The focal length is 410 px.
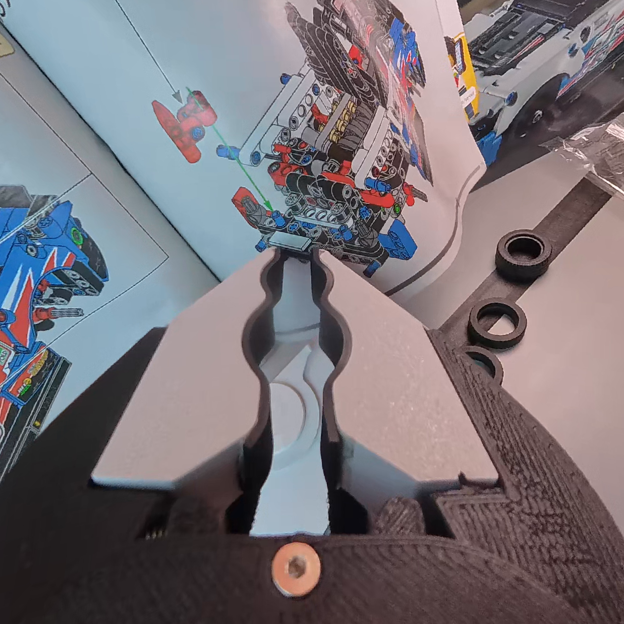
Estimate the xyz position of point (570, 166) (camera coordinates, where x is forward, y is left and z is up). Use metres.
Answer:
(0.419, -0.264, 0.150)

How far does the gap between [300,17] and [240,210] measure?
0.232ft

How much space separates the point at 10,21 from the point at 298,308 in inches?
5.26

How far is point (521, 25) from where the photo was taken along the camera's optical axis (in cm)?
30.8

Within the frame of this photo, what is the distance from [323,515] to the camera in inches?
12.06

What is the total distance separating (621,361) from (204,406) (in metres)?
0.343

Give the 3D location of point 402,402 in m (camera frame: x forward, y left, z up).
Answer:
(0.079, -0.017, -0.017)

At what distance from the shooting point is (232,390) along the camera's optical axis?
80 millimetres

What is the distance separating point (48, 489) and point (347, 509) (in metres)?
0.276

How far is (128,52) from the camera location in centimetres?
12.2

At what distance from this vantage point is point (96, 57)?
4.79 inches

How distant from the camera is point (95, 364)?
16.1 cm

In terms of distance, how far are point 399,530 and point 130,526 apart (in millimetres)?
38

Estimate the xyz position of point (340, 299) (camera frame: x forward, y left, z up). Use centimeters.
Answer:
(10.6, -0.7, 0.4)

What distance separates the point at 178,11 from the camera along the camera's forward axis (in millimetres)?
121

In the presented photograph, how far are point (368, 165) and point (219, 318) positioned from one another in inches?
3.63

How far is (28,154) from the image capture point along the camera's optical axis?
12.5 cm

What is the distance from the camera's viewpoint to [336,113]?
0.478ft
